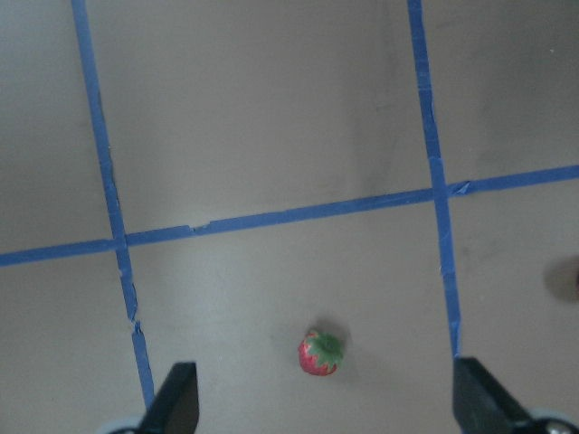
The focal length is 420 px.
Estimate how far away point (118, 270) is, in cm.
32.4
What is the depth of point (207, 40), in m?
0.306
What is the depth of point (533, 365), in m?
0.326
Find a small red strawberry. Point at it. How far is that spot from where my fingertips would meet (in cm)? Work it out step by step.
Where the fingertips would meet: pixel (322, 369), depth ≈ 16.0 cm
Small red strawberry: pixel (320, 348), depth ≈ 30.6 cm
Ahead = object depth - fingertip depth = 30.6 - 16.0 = 14.6 cm
Right of the fingertips ≈ 1.0 cm
Down from the fingertips ≈ 3.7 cm
Total distance = √(ahead² + right² + down²) = √(14.6² + 1.0² + 3.7²) = 15.1 cm
